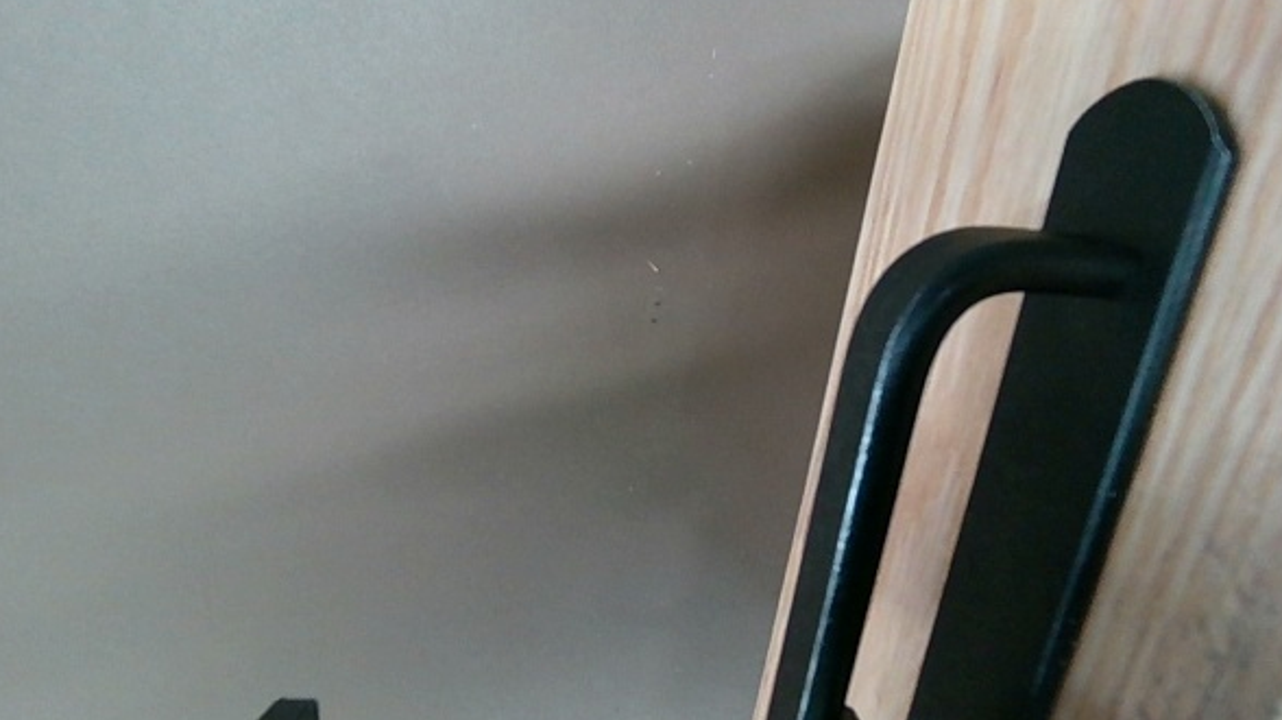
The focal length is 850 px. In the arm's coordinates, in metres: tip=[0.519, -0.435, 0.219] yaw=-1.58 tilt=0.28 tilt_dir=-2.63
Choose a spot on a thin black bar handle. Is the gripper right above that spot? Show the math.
Thin black bar handle: at (855, 522)
Going straight down, the gripper lands at: (512, 328)
Error right in the image ≈ 0.039 m
Error up in the image ≈ 0.053 m (measured in the arm's xy plane; from this camera angle, the point appears below the landing spot)
Image right, in the arm's axes = (cos(yaw), sin(yaw)) = (cos(-1.58), sin(-1.58)) = (-0.009, -1.000)
Image up, in the arm's axes = (-sin(yaw), cos(yaw)) = (1.000, -0.009)
Move = error right × image right + error up × image up = 0.039 × (-0.009, -1.000) + 0.053 × (1.000, -0.009) = (0.053, -0.039) m
Goal = tip + move = (0.519, -0.435) + (0.053, -0.039) = (0.572, -0.474) m
Length of the move = √(0.053² + (-0.039)²) = 0.066 m
Lined up (within 0.02 m)? 0.066 ≥ 0.02, so no
